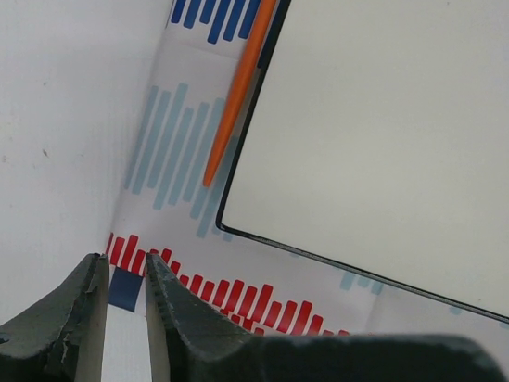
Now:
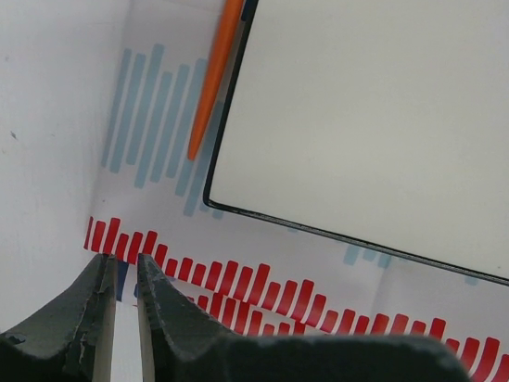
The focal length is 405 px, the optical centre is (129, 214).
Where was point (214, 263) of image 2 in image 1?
[222, 281]
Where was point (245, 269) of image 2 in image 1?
[250, 288]
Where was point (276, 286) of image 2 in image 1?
[278, 305]
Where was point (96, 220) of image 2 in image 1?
[116, 236]
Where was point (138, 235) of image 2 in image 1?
[154, 252]
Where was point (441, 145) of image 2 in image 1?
[431, 187]
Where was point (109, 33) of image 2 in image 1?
[139, 70]
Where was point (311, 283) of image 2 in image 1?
[310, 304]
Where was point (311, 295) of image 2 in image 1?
[309, 315]
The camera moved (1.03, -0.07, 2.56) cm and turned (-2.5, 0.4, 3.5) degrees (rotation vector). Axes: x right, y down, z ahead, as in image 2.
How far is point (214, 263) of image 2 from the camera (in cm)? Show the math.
Match in image 1: (222, 281)
Lens distortion: small
Without the rotation = (222, 281) rotated by (2.5, -0.4, -3.5) degrees = (222, 257)
Disparity in x = 222 - 214 = 8 px, too small to triangulate
Depth ≈ 23.9 cm
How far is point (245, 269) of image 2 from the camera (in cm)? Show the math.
Match in image 1: (250, 288)
Lens distortion: small
Without the rotation = (250, 288) rotated by (2.5, -0.4, -3.5) degrees = (250, 262)
Disparity in y = 262 - 269 = -7 px, too small to triangulate
Depth ≈ 23.6 cm
